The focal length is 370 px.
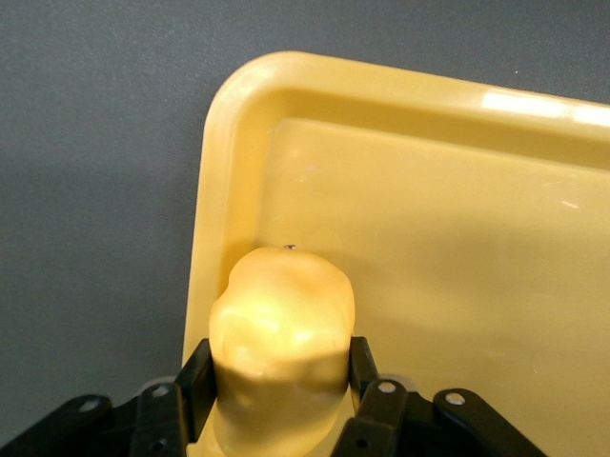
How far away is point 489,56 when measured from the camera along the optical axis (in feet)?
0.570

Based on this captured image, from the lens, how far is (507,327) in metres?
0.192

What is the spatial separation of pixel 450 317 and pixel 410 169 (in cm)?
8.0

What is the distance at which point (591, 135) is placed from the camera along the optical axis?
0.151m

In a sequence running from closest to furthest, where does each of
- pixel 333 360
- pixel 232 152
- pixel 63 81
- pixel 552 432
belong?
pixel 333 360 < pixel 232 152 < pixel 63 81 < pixel 552 432

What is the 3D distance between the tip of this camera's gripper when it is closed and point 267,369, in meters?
0.038

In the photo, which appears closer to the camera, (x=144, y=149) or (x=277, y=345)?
(x=277, y=345)

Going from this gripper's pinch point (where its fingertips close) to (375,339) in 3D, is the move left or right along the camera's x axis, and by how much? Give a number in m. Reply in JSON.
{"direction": "right", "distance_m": 0.046}

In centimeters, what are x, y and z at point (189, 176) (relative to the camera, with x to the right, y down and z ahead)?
(-6.1, -2.9, 19.1)

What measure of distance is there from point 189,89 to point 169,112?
0.016 m

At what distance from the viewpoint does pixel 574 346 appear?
0.631 ft

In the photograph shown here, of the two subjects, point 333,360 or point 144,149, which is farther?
point 144,149

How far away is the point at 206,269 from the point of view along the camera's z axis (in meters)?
0.170

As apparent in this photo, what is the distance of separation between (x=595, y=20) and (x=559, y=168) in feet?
0.221

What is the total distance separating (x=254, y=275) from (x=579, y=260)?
163 millimetres

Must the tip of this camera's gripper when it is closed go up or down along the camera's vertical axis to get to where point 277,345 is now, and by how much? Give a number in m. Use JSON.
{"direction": "up", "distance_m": 0.023}

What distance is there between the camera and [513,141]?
0.165m

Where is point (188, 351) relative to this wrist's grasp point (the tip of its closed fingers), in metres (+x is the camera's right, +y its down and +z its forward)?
(-0.047, -0.005, 0.013)

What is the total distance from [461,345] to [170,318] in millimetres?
161

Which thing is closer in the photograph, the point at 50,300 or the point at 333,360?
the point at 333,360

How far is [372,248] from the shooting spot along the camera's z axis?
0.616 ft

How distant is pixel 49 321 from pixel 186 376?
136 mm

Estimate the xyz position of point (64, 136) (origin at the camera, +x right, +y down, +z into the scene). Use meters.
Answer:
(-0.125, -0.049, 0.188)

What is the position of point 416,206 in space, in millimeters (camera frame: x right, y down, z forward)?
(54, -13, 183)

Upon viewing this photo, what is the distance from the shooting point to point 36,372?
21.9 centimetres

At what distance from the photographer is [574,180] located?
0.176 m

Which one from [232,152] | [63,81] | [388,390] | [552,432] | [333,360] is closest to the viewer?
[388,390]
